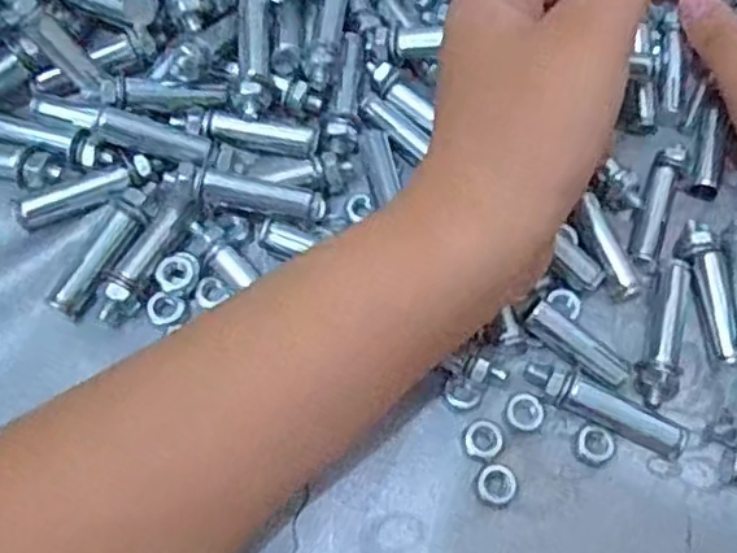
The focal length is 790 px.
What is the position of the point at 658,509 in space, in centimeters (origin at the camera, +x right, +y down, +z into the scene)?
(9.6, 7.7, 26.1)

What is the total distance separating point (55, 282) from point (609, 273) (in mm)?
197

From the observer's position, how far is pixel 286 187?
0.293 meters

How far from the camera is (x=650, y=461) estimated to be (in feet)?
0.873

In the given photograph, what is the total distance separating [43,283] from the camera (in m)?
0.275

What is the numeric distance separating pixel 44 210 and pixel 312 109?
0.348 feet

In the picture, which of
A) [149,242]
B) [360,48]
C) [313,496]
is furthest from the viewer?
[360,48]

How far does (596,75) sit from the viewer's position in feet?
0.700

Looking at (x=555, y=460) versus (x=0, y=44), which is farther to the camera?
(x=0, y=44)

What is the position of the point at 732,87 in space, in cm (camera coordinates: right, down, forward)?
(14.0, -7.3, 30.3)

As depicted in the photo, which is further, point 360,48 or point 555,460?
point 360,48

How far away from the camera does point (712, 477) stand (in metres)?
0.265

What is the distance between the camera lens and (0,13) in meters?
0.288

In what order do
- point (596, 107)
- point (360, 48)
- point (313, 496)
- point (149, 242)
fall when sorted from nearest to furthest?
1. point (596, 107)
2. point (313, 496)
3. point (149, 242)
4. point (360, 48)

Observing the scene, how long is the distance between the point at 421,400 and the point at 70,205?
145 millimetres

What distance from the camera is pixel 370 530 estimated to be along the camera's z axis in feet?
0.827

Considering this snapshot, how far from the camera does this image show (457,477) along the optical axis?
25.9 centimetres

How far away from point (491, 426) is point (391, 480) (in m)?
0.038

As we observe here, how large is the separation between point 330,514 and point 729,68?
0.225m

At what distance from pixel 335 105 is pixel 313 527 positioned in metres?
0.155

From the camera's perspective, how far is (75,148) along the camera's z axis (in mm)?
289

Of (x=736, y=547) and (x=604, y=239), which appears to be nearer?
(x=736, y=547)

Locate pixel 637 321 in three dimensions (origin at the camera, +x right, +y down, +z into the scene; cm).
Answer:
(9.7, 1.6, 28.5)
